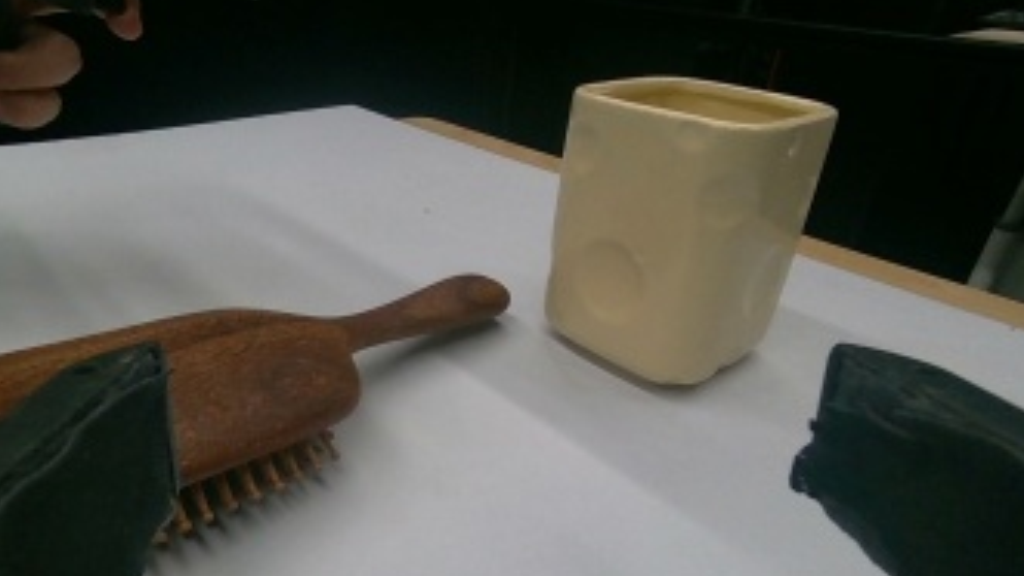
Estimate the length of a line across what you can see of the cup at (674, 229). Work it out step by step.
Real span ≈ 9.5 cm
Endpoints: (557, 209), (794, 251)
Span in pixels = √((794 - 557)² + (251 - 209)²) = 241 px
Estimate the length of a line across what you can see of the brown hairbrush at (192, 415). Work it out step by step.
Real span ≈ 6.4 cm
Endpoints: (173, 320), (213, 518)
Span in pixels = √((213 - 173)² + (518 - 320)²) = 202 px
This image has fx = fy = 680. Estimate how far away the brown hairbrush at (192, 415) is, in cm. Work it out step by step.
Depth = focal length × real span / span in pixels = 680 × 6.4 / 202 = 21.5 cm
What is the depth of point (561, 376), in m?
0.286
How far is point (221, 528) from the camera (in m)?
0.206
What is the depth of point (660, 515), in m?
0.217
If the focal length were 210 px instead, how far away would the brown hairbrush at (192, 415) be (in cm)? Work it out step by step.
Depth = focal length × real span / span in pixels = 210 × 6.4 / 202 = 6.7 cm
